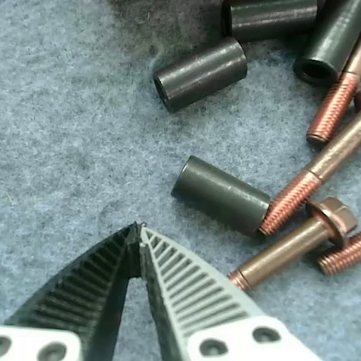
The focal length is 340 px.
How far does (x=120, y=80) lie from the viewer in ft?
0.473

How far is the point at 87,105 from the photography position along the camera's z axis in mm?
142

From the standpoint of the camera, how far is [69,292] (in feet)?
0.290

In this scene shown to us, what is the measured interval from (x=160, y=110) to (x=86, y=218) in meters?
0.055

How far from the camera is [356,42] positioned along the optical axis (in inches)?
5.49

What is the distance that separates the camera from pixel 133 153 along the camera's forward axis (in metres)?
0.141

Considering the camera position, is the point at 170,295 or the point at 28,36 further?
the point at 28,36

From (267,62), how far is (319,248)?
79 mm

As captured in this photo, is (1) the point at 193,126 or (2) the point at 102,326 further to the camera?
(1) the point at 193,126

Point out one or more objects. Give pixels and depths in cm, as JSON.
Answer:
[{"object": "dark sleeve", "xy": [220, 194], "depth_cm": 12.5}, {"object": "bolt", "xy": [328, 154], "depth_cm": 13.3}, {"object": "grey counter", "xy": [9, 112], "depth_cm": 14.1}]

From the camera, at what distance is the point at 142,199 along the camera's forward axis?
0.454 ft

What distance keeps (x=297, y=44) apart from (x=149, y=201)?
0.091 metres

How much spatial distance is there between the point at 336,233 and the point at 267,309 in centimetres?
3.9

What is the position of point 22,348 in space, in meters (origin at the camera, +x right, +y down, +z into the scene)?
(-0.032, 0.034, 0.066)

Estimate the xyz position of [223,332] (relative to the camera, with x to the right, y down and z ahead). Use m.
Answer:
(0.009, 0.033, 0.074)

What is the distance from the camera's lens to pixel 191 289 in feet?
0.298

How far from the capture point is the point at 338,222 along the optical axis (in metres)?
0.124

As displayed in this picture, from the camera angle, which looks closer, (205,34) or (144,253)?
(144,253)
